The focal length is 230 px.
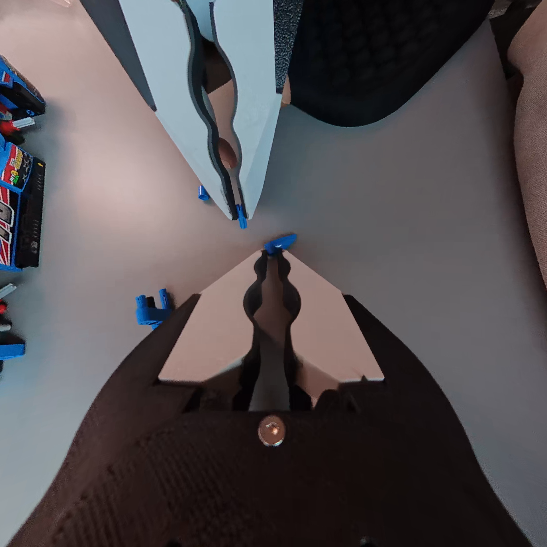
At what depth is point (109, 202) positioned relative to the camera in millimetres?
183

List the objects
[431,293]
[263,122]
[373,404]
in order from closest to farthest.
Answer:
[373,404] < [263,122] < [431,293]

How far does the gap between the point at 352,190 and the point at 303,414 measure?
0.486 ft

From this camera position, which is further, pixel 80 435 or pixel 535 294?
pixel 535 294

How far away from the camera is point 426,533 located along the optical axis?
0.038m

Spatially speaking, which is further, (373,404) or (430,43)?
(430,43)

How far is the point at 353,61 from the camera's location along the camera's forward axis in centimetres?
16.2

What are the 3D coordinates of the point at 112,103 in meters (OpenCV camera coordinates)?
(-0.145, -0.154, 0.208)

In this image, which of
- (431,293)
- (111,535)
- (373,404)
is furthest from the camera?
(431,293)

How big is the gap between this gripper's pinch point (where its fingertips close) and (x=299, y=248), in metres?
0.018

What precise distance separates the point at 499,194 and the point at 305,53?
0.167 meters

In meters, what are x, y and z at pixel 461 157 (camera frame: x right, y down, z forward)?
(0.128, -0.079, 0.157)

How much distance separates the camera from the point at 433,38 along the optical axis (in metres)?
0.159

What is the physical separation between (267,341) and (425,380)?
94mm

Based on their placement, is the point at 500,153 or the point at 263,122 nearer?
the point at 263,122

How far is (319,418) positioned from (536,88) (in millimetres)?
211

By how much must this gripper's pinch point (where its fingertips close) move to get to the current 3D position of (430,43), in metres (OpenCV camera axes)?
(0.109, -0.145, 0.006)

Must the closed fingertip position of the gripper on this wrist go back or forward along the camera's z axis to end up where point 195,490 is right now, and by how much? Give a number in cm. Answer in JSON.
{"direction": "back", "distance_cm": 11.1}

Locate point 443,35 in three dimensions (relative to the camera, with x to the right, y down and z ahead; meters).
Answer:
(0.118, -0.166, 0.160)

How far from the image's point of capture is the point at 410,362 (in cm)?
6.9

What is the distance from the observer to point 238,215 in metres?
0.146

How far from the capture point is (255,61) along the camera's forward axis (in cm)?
10.2

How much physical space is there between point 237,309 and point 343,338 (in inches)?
1.55

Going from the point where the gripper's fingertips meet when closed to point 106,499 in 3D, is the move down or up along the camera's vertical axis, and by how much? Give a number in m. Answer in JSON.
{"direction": "down", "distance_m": 0.055}

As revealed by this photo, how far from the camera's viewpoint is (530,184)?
13.2cm

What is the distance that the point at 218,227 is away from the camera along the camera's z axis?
167 millimetres

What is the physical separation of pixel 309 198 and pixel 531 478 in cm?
19.1
